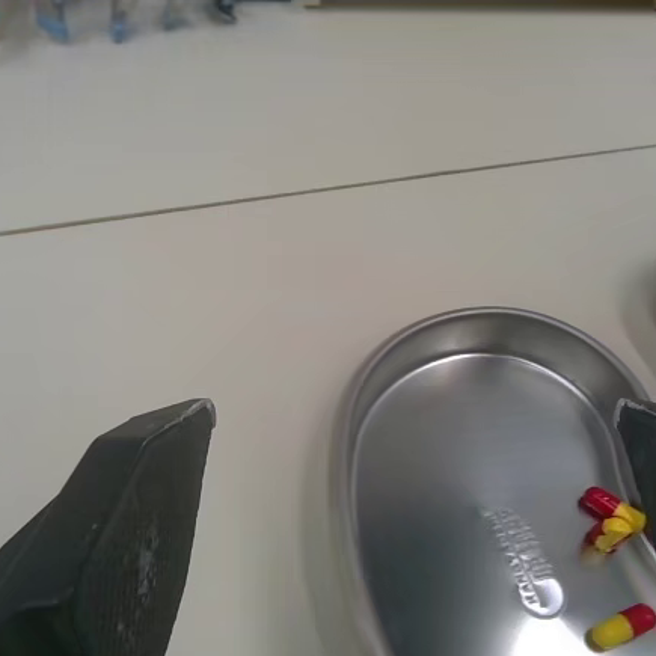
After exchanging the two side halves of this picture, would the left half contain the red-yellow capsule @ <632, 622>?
yes
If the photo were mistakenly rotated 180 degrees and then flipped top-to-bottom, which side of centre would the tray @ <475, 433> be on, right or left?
left
